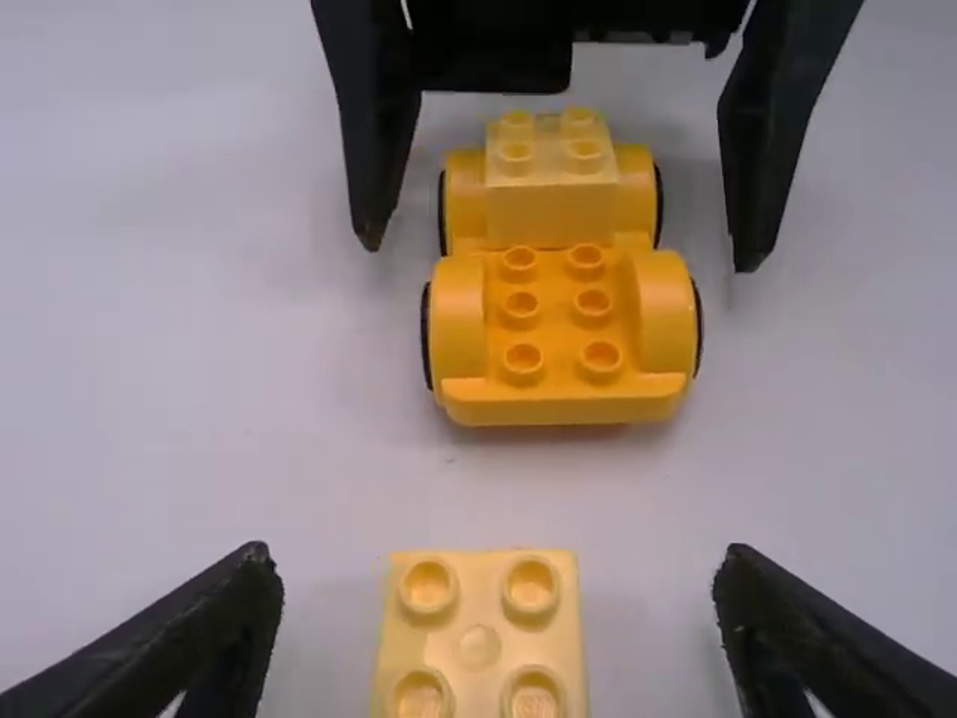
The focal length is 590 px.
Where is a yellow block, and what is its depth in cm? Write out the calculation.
Position in the image: (483, 624)
Edges: (382, 634), (580, 634)
Apparent span = 580 - 382 = 198 px
Real span ≈ 3.1 cm
Depth = focal length × real span / apparent span = 590 × 3.1 / 198 = 9.2 cm
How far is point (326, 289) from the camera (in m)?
0.177
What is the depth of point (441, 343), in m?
0.124
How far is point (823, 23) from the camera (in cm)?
12.9
